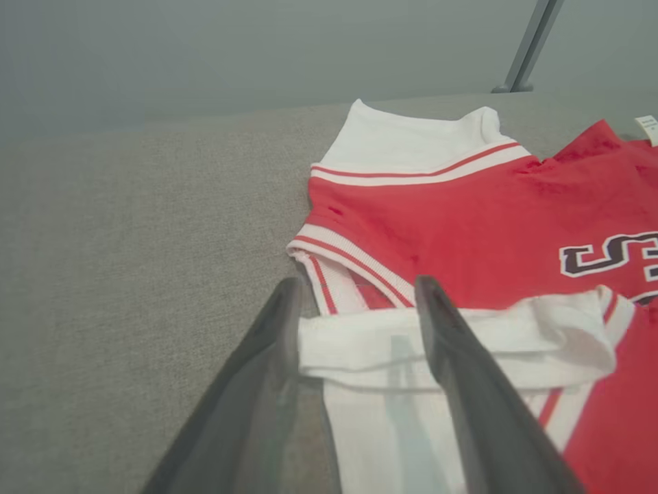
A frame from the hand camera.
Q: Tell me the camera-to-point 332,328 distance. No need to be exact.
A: Roughly 13 cm
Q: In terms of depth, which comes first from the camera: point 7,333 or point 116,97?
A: Point 7,333
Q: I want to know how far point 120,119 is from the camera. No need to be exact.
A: Roughly 55 cm
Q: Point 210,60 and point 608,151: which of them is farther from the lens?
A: Point 210,60
